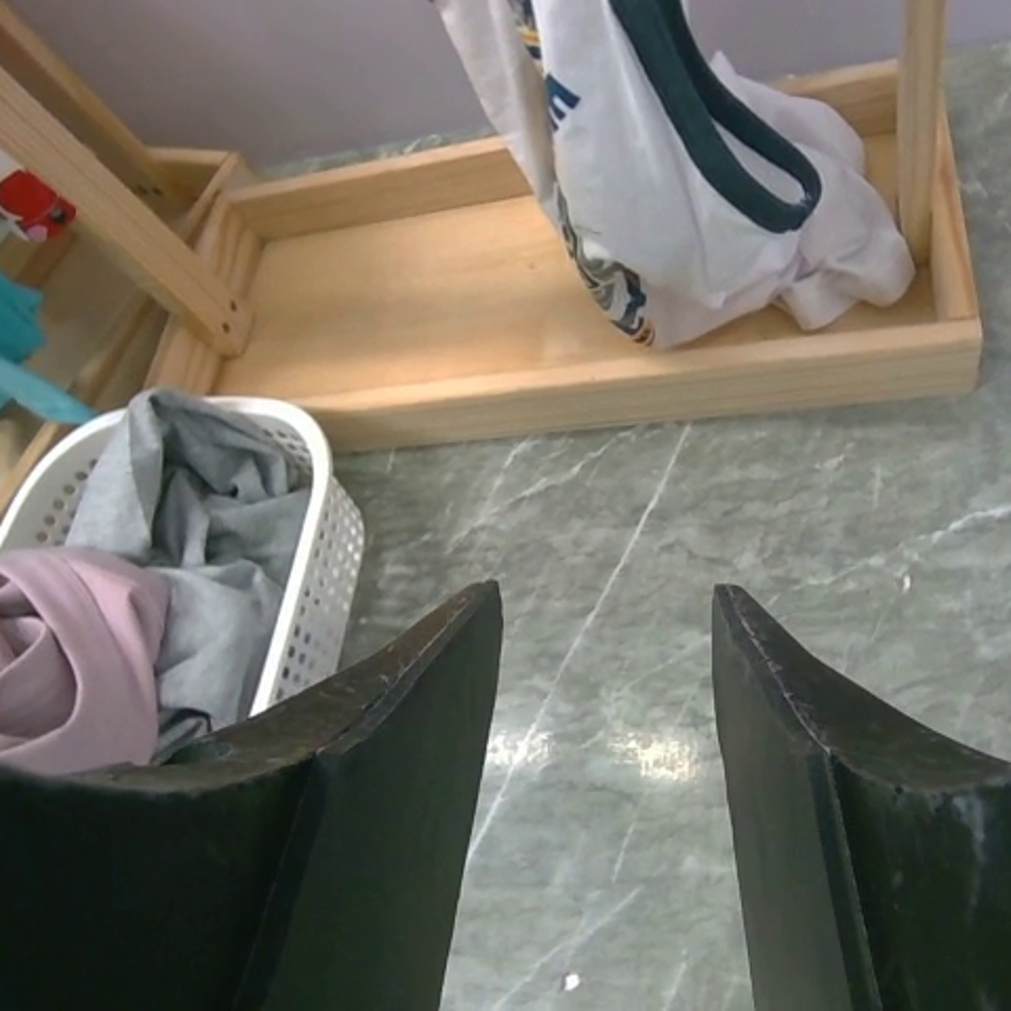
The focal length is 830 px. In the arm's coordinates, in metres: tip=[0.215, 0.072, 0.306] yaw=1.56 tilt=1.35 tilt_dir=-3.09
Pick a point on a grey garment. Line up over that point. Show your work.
Grey garment: pixel (190, 496)
Going straight down, the gripper lands at: (794, 803)
Offset right in the image ≈ -0.337 m
Offset up in the image ≈ 0.173 m
Image right, in the arm's axes = (cos(yaw), sin(yaw)) = (cos(1.56), sin(1.56)) = (0.011, 1.000)
Image up, in the arm's axes = (-sin(yaw), cos(yaw)) = (-1.000, 0.011)
Move = offset right * image right + offset up * image up = -0.337 * (0.011, 1.000) + 0.173 * (-1.000, 0.011) = (-0.177, -0.335) m
Target = tip + move = (0.215, 0.072) + (-0.177, -0.335) = (0.038, -0.263) m
Length of the move = sqrt((-0.177)^2 + (-0.335)^2) = 0.379 m
Lined up before moving (within 0.02 m)? 0.379 >= 0.02, so no
